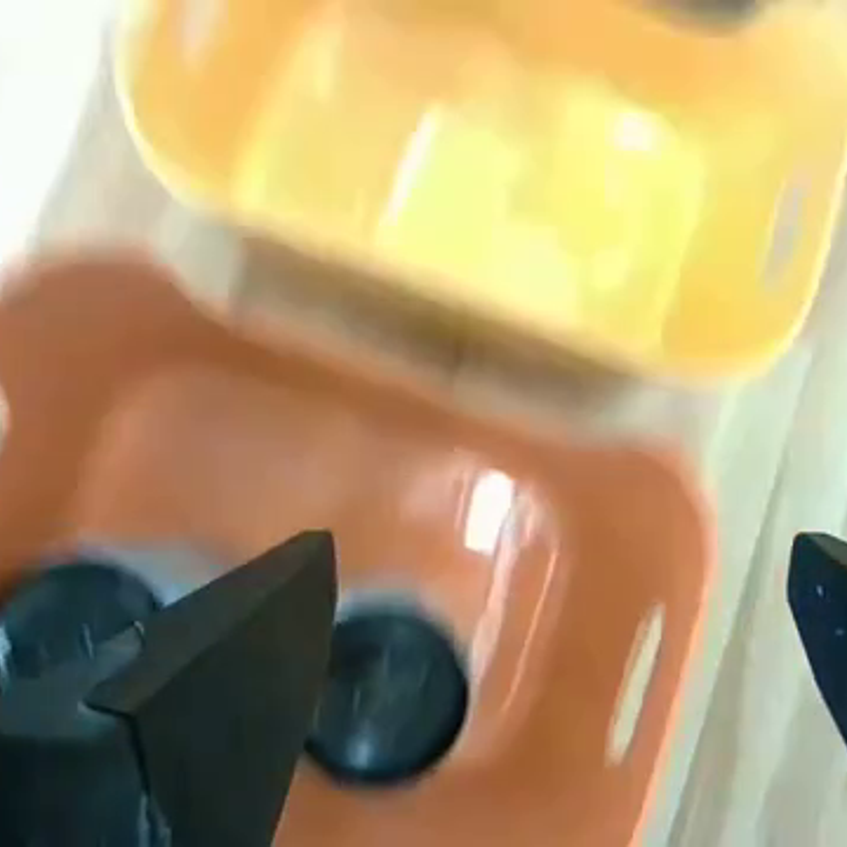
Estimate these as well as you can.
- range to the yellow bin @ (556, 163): 0.412 m.
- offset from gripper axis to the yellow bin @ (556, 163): 0.020 m to the right, 0.051 m up.
